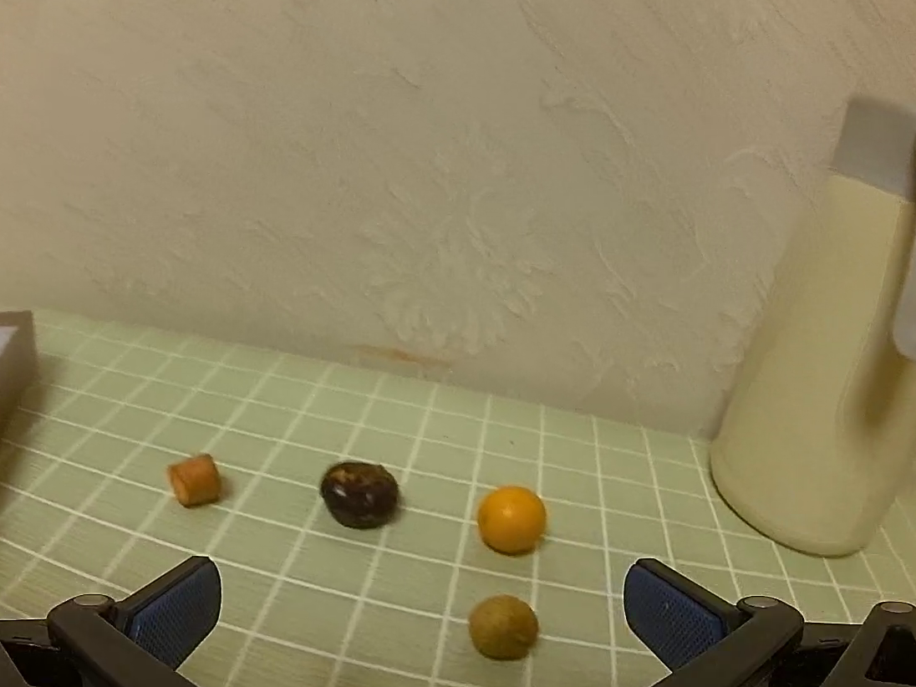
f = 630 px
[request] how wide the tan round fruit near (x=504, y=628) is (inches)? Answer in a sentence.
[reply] The breadth of the tan round fruit near (x=504, y=628) is about 1.1 in.
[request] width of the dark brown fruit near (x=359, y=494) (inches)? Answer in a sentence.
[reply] In reality, the dark brown fruit near (x=359, y=494) is 1.6 in wide.
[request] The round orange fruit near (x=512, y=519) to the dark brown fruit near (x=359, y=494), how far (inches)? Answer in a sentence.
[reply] Between the round orange fruit near (x=512, y=519) and the dark brown fruit near (x=359, y=494), the distance is 2.9 in.
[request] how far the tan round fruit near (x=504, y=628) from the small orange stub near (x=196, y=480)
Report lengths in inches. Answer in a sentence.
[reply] As the crow flies, the tan round fruit near (x=504, y=628) to the small orange stub near (x=196, y=480) is 6.4 in.
